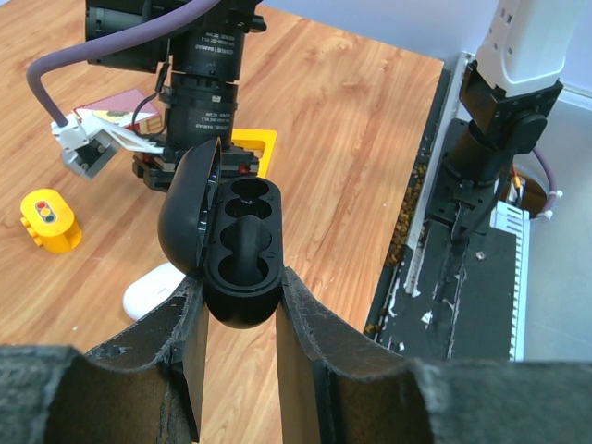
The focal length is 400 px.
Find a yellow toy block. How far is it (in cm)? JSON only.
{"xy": [48, 219], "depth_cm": 38.2}
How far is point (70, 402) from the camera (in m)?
0.033
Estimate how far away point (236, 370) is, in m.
0.345
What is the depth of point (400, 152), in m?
0.530
